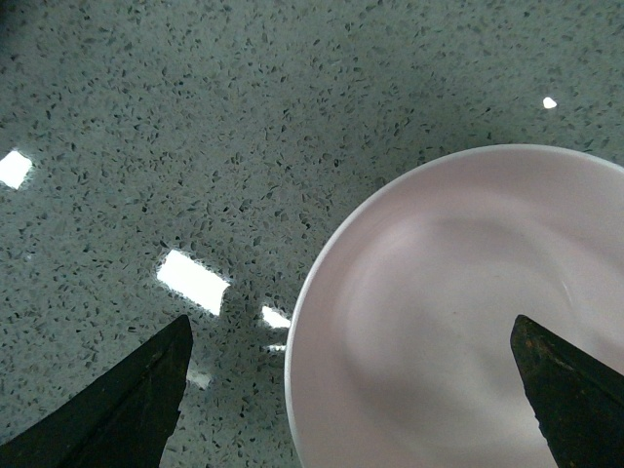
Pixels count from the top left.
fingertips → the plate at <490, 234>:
2.8 inches
